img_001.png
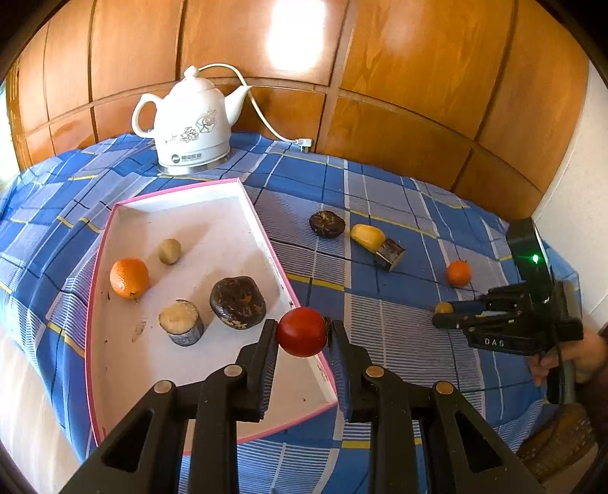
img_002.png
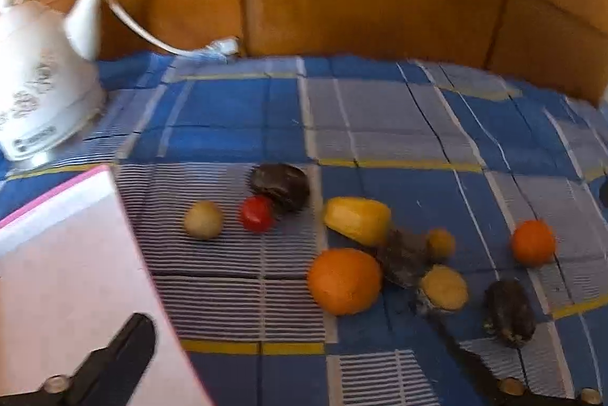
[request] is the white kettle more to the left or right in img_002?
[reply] left
